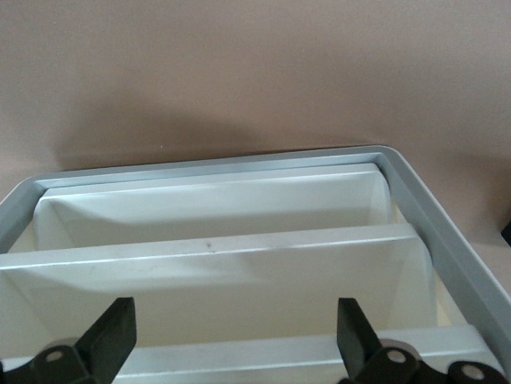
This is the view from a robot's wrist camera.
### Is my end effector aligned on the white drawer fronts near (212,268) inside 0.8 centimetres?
No

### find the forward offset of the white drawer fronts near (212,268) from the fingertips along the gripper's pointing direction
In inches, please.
About 1.5 inches, forward only.

